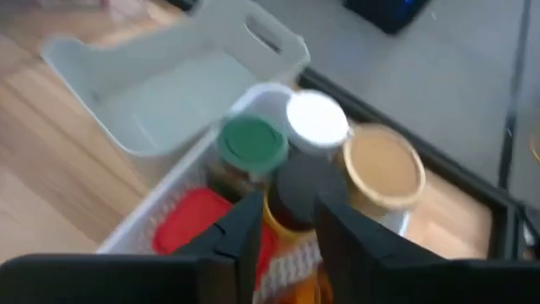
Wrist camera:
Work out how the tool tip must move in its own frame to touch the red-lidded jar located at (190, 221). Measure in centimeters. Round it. 6 left, 4 down and 4 forward
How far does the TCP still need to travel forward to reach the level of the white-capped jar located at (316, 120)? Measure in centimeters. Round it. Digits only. 9
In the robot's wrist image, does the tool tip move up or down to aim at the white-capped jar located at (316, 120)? up
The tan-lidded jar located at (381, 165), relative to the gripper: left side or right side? right
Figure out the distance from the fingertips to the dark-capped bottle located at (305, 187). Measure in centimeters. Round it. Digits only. 5
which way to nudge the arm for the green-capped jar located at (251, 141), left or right left
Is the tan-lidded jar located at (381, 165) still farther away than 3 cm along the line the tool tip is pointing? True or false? true
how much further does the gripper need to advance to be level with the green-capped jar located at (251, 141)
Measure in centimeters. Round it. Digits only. 6
